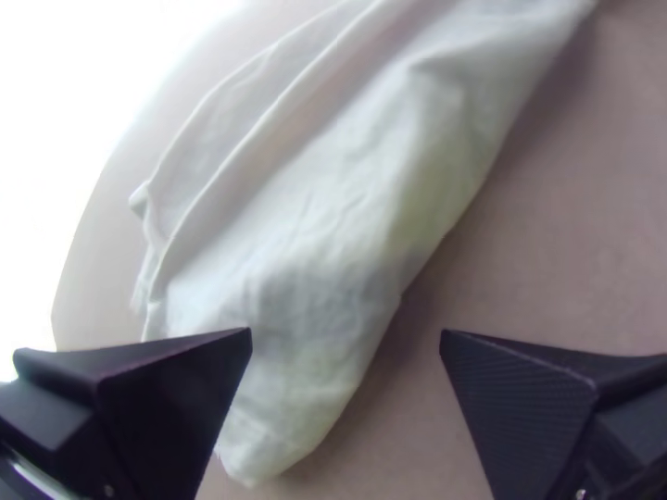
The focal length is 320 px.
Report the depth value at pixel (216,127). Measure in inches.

Approximately 7.2 in.

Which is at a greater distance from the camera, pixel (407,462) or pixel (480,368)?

Probably pixel (407,462).

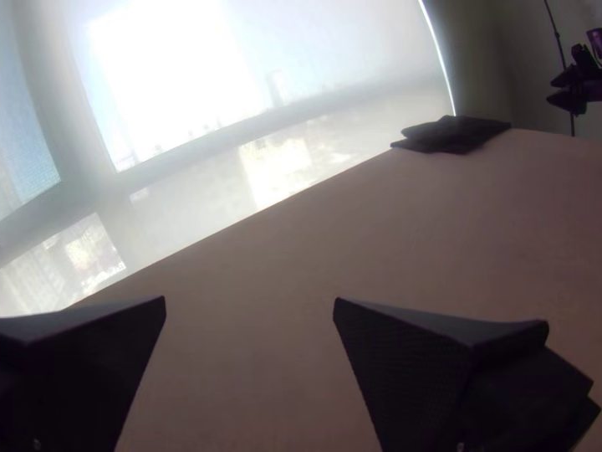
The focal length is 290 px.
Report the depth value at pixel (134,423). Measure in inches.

Approximately 6.6 in.

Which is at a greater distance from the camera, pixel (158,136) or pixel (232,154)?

Probably pixel (232,154).

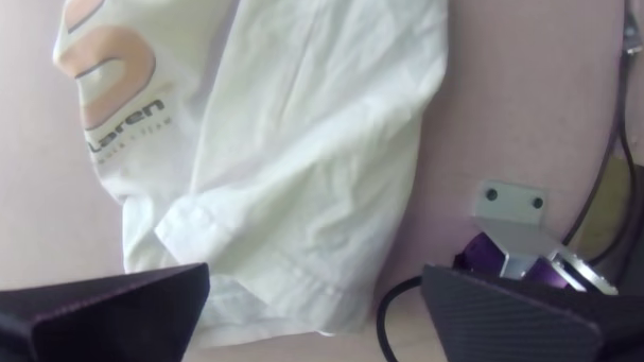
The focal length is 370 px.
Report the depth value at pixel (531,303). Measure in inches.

Approximately 2.2 in.

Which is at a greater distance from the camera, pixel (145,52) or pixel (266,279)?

Probably pixel (266,279).

